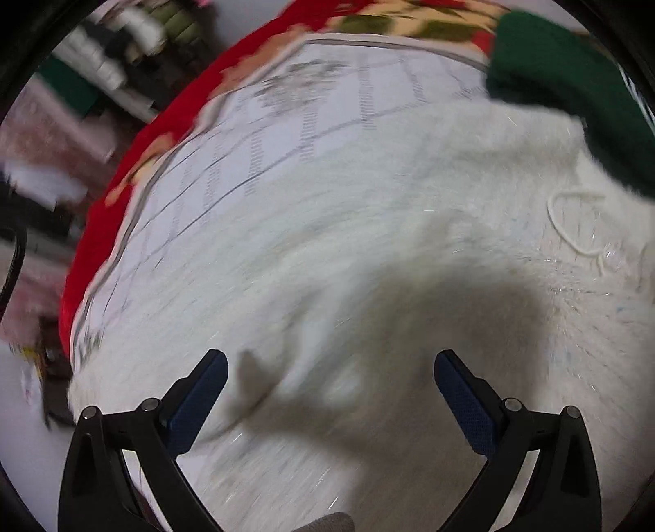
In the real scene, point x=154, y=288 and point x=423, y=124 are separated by 30.2 centimeters, point to point.
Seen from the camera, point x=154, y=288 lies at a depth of 21.6 centimeters.
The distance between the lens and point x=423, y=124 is 17.8 centimeters.
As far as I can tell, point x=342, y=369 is 14.4 centimeters from the camera.
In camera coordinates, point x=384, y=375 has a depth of 13.6 centimeters.
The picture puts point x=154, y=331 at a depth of 20.1 centimeters.
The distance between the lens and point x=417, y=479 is 10.6 centimeters.
